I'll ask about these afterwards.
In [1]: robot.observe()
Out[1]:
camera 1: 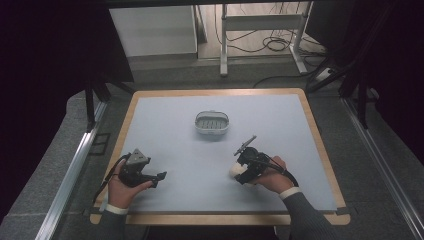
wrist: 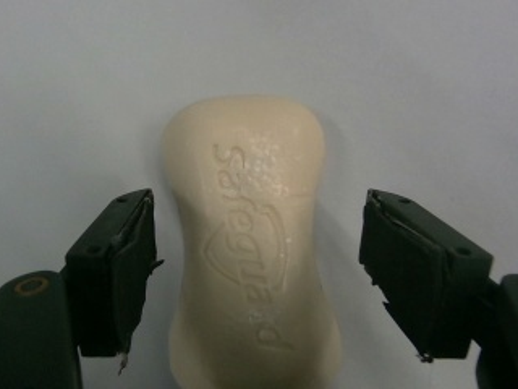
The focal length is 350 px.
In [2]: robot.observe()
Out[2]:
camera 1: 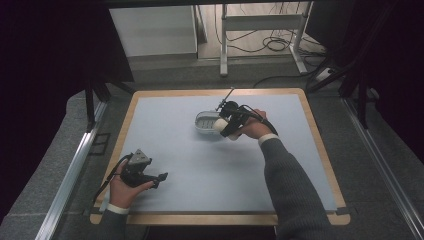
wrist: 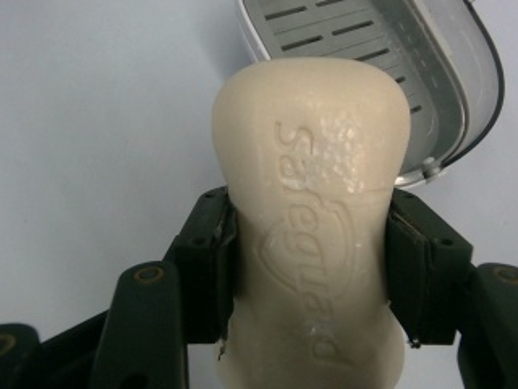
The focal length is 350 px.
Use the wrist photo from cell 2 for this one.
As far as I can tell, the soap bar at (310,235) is 69 millimeters from the camera.
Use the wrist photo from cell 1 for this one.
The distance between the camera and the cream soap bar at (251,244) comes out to 96 millimeters.
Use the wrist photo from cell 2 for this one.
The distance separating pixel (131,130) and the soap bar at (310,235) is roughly 151 millimeters.
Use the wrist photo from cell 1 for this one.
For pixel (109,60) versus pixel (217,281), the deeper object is pixel (109,60).
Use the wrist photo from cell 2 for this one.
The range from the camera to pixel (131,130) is 191 millimeters.
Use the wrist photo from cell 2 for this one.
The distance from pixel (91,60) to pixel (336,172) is 180 millimeters.
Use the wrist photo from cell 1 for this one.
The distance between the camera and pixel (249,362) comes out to 93 millimeters.
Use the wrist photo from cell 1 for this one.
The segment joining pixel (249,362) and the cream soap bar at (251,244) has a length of 31 millimeters.
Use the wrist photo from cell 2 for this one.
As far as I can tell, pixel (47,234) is 186 millimeters from the camera.
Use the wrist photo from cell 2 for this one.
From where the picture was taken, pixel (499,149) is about 187 millimeters away.
